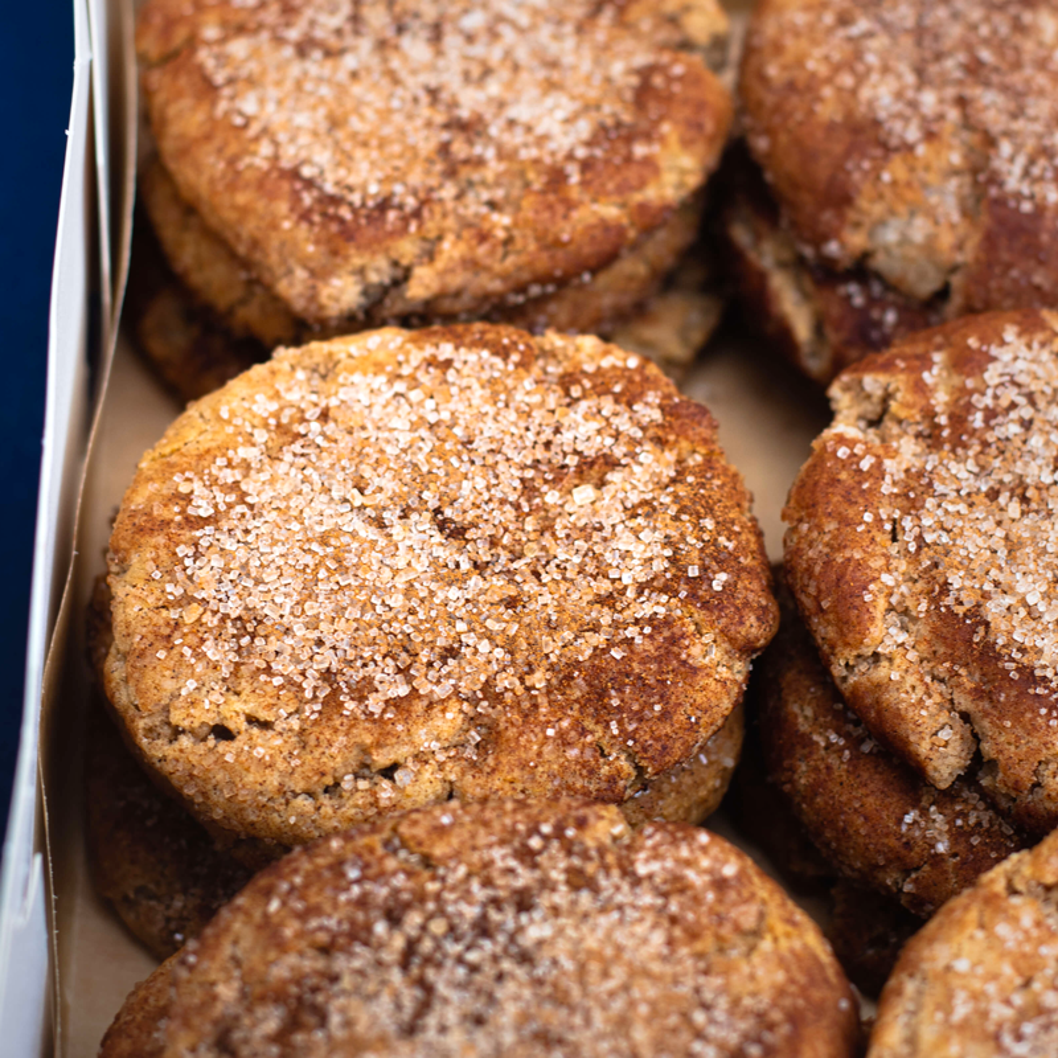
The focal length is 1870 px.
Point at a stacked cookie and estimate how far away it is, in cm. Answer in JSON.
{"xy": [433, 589], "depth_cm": 21.6}
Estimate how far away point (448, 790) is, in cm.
21.1
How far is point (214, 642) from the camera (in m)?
0.213
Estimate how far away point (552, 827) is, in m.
0.199
